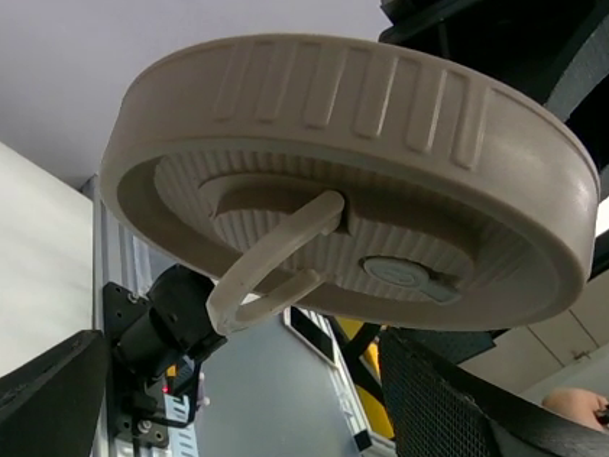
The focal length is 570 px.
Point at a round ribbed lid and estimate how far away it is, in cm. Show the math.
Pixel: (465, 232)
Endpoints: (116, 127), (594, 229)
Span in pixels = sqrt((594 - 116)**2 + (229 - 127)**2) = 489 px
Physical span ~ 9.6 cm
Distance = focal length * physical span / span in pixels = 570 * 9.6 / 489 = 11.2 cm
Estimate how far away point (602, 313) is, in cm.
408.8
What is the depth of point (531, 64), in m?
0.155
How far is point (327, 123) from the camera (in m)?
0.089
